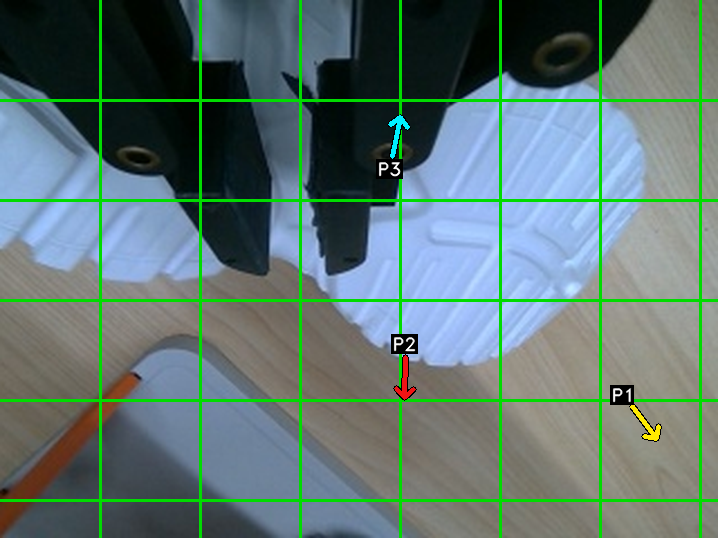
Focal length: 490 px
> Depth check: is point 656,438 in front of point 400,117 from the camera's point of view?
No
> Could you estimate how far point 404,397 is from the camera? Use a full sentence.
Point 404,397 appears at a camera distance of 24.7 cm.
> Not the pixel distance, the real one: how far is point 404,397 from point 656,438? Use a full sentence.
distance from point 404,397 to point 656,438 is roughly 13.3 cm
